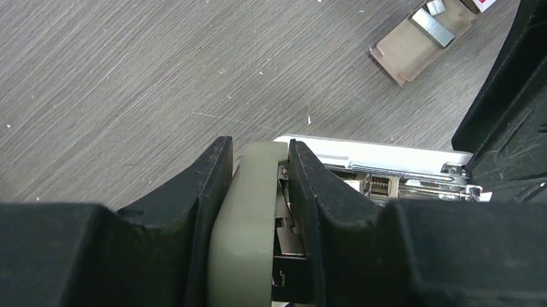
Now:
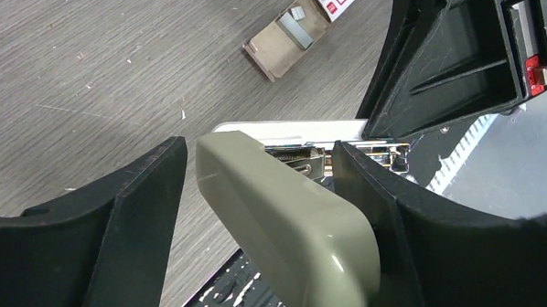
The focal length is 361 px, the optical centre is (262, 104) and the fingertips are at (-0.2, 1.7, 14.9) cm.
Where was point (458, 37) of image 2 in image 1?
out of view
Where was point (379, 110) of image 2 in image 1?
[488, 145]
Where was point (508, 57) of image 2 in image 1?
out of view
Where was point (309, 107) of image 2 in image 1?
[449, 111]
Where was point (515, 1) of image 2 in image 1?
out of view
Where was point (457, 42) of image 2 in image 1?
out of view
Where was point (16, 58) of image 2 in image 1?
[178, 76]
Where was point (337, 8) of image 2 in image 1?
out of view
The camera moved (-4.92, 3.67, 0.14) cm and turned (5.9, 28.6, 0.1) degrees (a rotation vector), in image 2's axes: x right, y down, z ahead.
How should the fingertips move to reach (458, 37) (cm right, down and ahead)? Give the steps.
Match in image 1: out of view, so can't triangulate
Estimated depth ≈ 18.1 cm
Right of the camera ≈ 10.0 cm
Down from the camera ≈ -3.4 cm
Offset = (right, down, depth) − fingertips = (10.0, -3.4, 18.1) − (-0.2, 1.7, 14.9) = (10.2, -5.1, 3.2) cm
Is that point where the fingertips would close? no
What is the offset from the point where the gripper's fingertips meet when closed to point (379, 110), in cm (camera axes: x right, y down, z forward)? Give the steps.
Match in image 1: (488, 145)
Lens distortion: small
With the camera's turn undone = (488, 145) rotated by (-5.9, -28.6, -0.1) degrees = (285, 174)
Parallax in x = 285 − 379 = -94 px
Pixels from centre = 285 − 262 = 23 px
Depth = (focal length × move right − pixels from centre × move ahead) ÷ parallax = (361 × (-4.92) − 23 × 0.14) ÷ (-94) = (-1776.12 − 3.22) ÷ (-94) = -1779.34 ÷ (-94) = 18.9 cm
Right of the camera = (x − centre x) × depth ÷ focal length = (379 − 262) × 18.9 ÷ 361 = 6.1 cm
Down from the camera = (y − centre y) × depth ÷ focal length = (110 − 104) × 18.9 ÷ 361 = 0.3 cm
Offset = (right, down, depth) − fingertips = (6.1, 0.3, 18.9) − (-0.2, 1.7, 14.9) = (6.3, -1.4, 4.0) cm
Is that point where the fingertips would close? no
